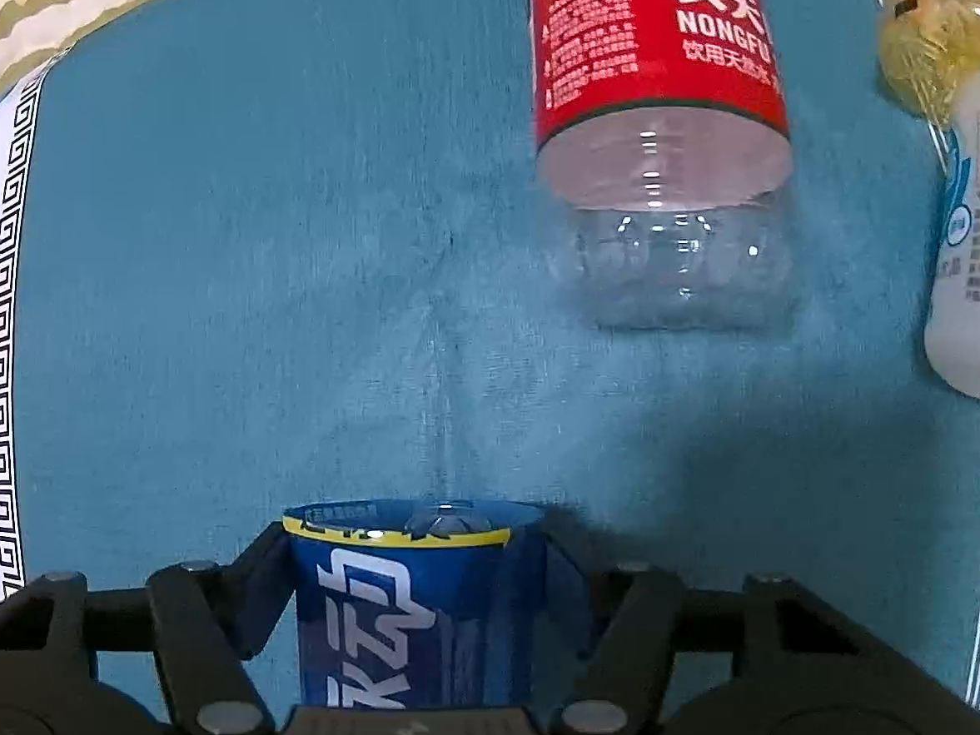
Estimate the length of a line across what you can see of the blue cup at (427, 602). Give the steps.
Real size ≈ 4.9 cm
Edges: (297, 607), (543, 599)
Size in pixels = sqrt((543 - 297)^2 + (607 - 599)^2) = 246 px
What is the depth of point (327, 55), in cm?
20.4
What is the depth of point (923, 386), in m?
0.126
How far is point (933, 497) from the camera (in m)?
0.123
